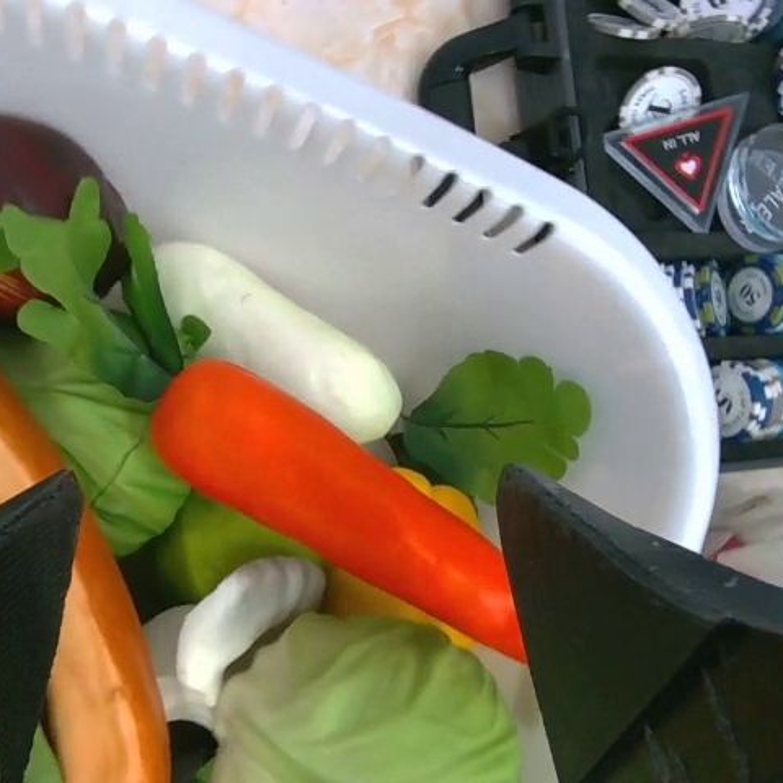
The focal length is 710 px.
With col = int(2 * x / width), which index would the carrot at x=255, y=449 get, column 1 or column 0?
column 0
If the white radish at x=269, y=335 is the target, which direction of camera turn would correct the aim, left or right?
left
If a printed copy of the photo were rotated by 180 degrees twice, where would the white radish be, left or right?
left
